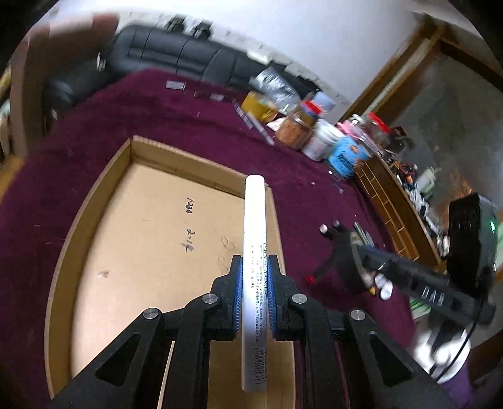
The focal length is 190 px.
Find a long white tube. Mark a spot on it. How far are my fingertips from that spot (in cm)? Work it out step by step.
Where the fingertips would meet: at (252, 263), depth ≈ 13.1 cm
Long white tube: at (254, 308), depth ≈ 9.2 cm
Forward = object depth - fingertip depth = 9.2 - 13.1 = -3.9 cm
Right of the fingertips ≈ 0.1 cm
Down from the fingertips ≈ 1.5 cm
Distance = sqrt(forward^2 + right^2 + down^2) = sqrt((-3.9)^2 + 0.1^2 + 1.5^2) = 4.2 cm
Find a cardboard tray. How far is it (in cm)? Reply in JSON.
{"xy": [128, 257], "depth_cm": 15.0}
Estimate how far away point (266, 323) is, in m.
0.09
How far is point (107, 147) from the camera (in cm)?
19.9
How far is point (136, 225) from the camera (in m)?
0.17
